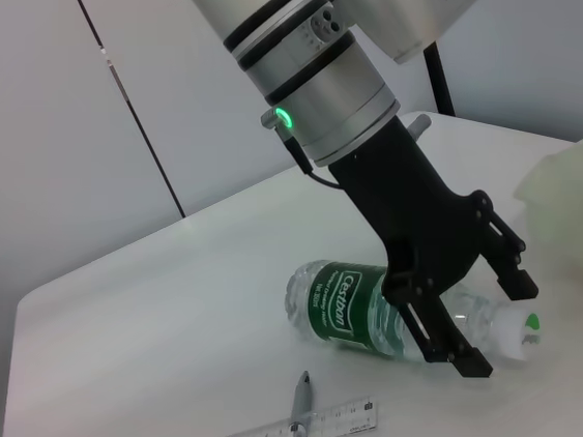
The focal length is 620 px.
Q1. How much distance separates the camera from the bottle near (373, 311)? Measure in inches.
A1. Approximately 16.1 in.

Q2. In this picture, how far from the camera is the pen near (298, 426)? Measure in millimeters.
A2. The camera is 389 mm from the pen near (298, 426).

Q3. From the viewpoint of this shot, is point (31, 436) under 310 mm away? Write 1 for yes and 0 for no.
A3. 0

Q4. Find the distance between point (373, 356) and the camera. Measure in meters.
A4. Roughly 0.440 m from the viewpoint.

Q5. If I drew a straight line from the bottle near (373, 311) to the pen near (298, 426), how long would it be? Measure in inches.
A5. Estimated: 3.4 in.

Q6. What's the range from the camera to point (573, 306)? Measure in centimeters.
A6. Roughly 41.6 cm.

